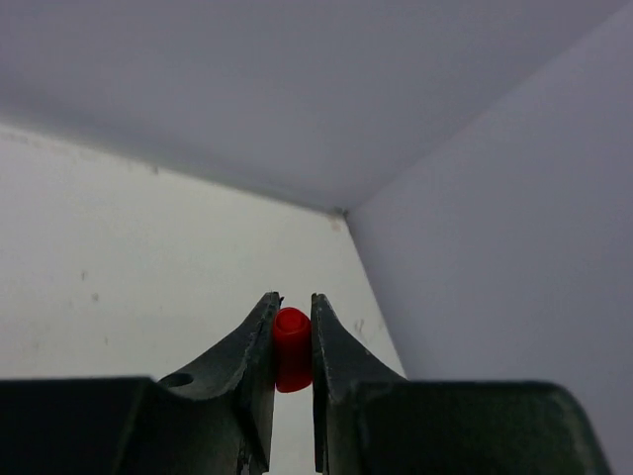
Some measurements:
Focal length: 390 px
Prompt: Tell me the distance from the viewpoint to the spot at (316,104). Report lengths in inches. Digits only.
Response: 23.9

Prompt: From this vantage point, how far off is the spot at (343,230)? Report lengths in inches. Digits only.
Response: 33.5

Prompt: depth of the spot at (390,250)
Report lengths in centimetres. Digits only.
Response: 85.8

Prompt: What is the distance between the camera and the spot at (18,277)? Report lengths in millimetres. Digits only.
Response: 356

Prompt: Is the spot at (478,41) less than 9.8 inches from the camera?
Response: No

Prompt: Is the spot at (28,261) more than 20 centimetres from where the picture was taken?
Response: Yes

